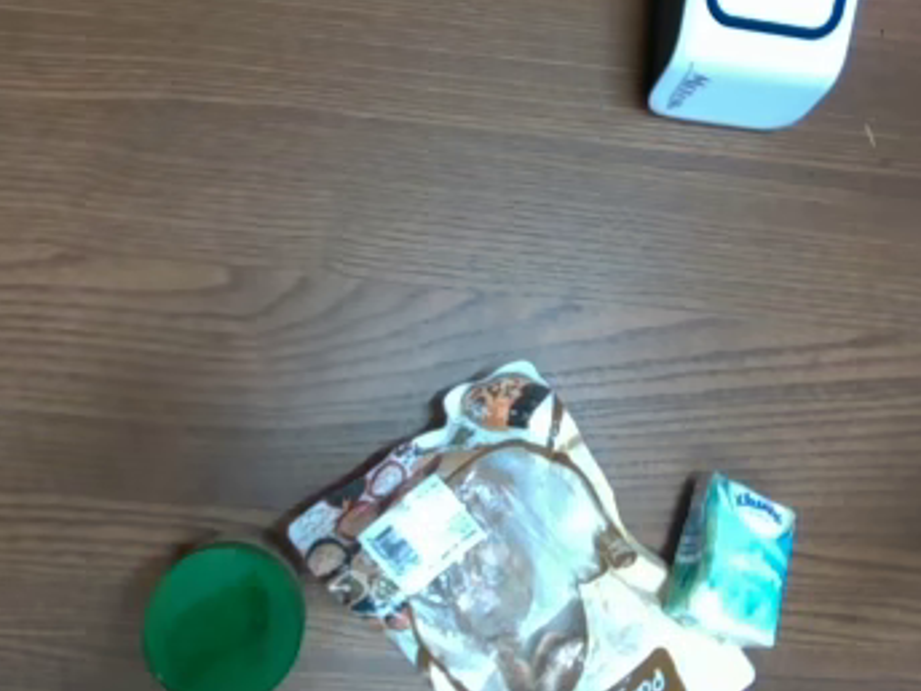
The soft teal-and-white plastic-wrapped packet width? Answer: approximately 5.4 centimeters
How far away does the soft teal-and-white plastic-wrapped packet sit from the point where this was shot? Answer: approximately 43.5 centimeters
